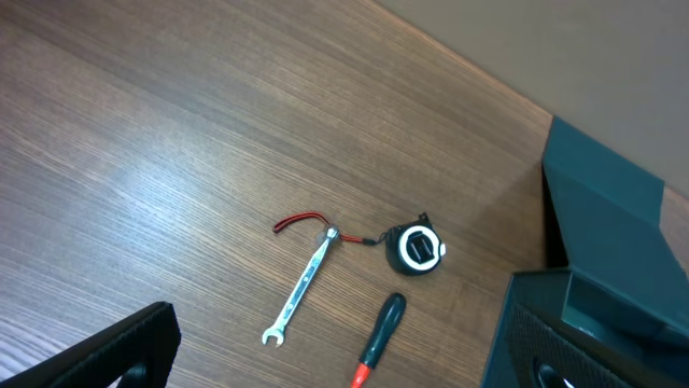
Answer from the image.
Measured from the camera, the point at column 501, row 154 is 456 mm away.
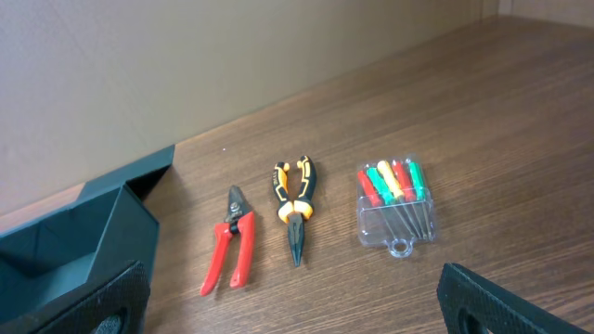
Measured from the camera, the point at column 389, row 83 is 526 mm away.
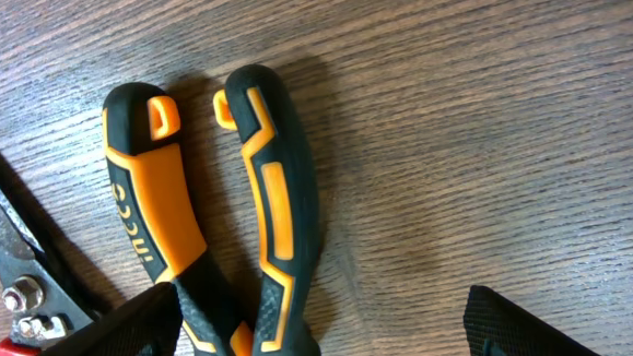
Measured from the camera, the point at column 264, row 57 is 101 mm away.
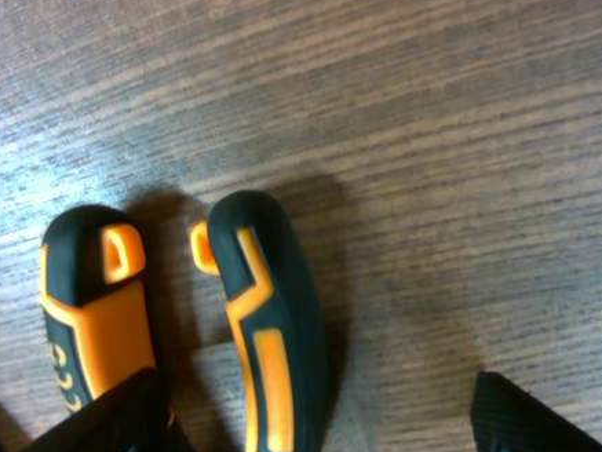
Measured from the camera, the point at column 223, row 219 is 80 mm away.
